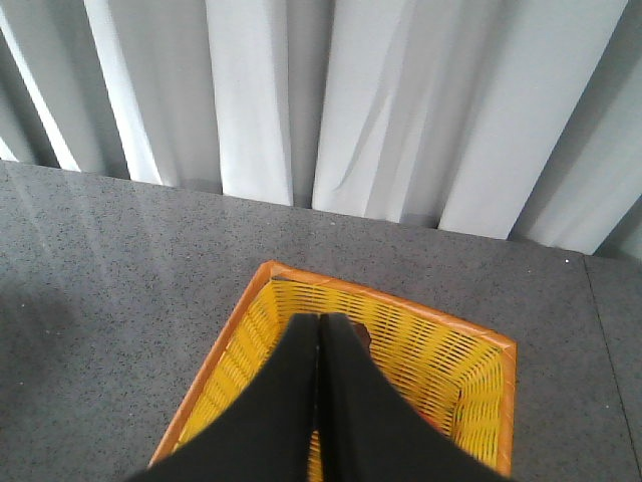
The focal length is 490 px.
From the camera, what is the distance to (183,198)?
69.6 centimetres

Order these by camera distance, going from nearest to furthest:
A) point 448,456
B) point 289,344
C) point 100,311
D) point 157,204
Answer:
point 448,456
point 289,344
point 100,311
point 157,204

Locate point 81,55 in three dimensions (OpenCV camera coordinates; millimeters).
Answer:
(-286, -210, 605)

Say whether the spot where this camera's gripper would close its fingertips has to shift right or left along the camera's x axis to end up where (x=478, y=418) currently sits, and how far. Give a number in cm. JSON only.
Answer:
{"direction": "right", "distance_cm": 15.6}

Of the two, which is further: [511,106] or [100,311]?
[100,311]

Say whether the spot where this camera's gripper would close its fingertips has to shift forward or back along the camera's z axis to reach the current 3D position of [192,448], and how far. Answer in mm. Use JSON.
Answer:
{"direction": "back", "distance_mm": 52}

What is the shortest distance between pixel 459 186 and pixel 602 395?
0.29 m

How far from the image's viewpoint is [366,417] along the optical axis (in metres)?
0.07

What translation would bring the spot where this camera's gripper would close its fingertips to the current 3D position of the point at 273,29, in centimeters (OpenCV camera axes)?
(-4.7, -23.1, 37.9)

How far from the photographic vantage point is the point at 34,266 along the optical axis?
0.61m

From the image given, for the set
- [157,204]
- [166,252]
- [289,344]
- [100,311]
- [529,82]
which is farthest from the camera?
[157,204]

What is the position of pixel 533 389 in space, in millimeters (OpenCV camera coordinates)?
(239, 177, 553)

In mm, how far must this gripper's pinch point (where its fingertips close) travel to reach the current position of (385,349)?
456

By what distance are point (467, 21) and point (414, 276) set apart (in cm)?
30.5

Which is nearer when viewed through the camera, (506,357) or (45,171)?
(506,357)

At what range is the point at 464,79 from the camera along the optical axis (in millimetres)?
546

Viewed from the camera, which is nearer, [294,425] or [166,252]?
[294,425]

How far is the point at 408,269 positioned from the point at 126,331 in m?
0.35

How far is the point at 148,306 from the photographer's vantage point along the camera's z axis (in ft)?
1.91

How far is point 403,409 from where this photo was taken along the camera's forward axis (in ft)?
0.24

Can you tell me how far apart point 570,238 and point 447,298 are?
0.658 ft

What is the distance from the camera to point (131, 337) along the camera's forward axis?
55.6 cm

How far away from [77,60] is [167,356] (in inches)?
14.78

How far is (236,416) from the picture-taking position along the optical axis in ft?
0.24

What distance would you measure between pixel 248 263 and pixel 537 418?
37.4cm

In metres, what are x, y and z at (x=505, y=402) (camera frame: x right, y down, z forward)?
(0.178, 0.164, 0.473)

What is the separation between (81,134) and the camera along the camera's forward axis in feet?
2.24
